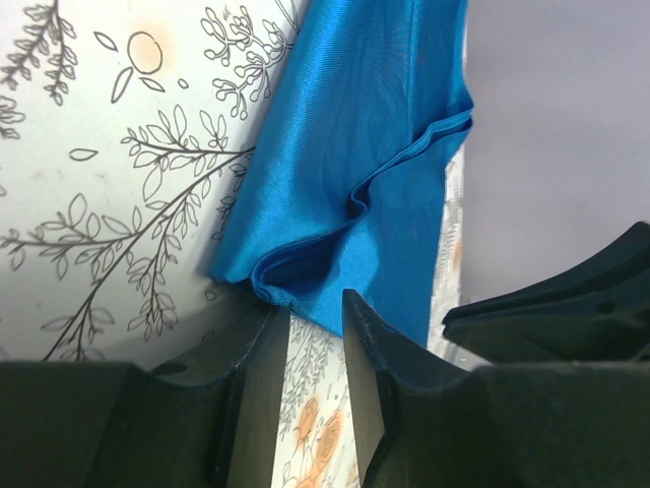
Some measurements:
The scene depth at the spot at pixel (512, 338) is 8.6 inches.
The distance from the camera to the spot at pixel (299, 24) is 5.4 inches.
The estimated distance from the spot at pixel (129, 367) to the spot at pixel (144, 198) is 2.7 inches.
